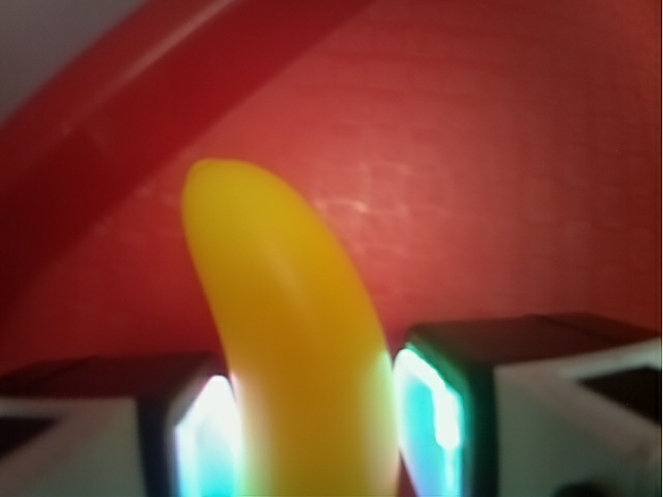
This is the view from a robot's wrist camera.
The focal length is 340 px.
- pixel (119, 225) depth from viewpoint: 7.7 cm
- depth to pixel (621, 136): 8.2 cm
- estimated depth of pixel (579, 46): 8.3 cm
- pixel (641, 215) camera distance: 8.0 cm
- distance from camera to pixel (459, 209): 8.0 cm
